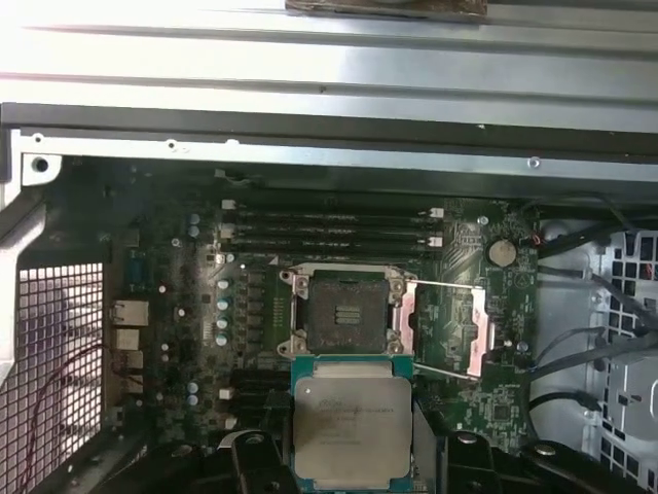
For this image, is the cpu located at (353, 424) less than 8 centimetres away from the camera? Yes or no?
No
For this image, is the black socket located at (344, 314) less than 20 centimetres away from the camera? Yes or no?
No
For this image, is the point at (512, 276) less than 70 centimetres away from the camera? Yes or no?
Yes
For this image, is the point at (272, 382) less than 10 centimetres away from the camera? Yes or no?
No
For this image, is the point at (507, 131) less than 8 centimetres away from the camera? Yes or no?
No
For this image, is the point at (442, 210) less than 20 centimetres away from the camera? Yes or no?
No
